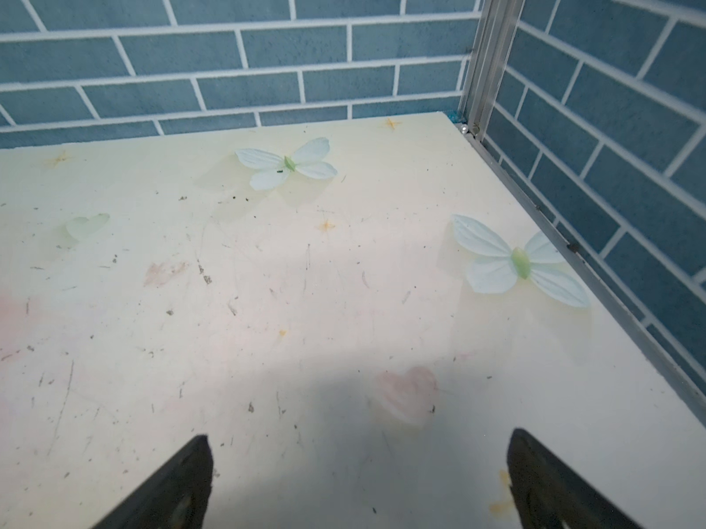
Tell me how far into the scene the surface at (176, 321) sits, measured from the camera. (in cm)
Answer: Around 20.0 cm.
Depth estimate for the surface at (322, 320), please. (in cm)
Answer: Estimated at 20.1 cm.
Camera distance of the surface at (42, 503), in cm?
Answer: The surface at (42, 503) sits about 13.6 cm away.
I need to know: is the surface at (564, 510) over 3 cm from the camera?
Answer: yes
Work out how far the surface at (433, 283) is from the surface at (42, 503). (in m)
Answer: Roughly 0.242 m.
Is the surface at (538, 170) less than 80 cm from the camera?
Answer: yes
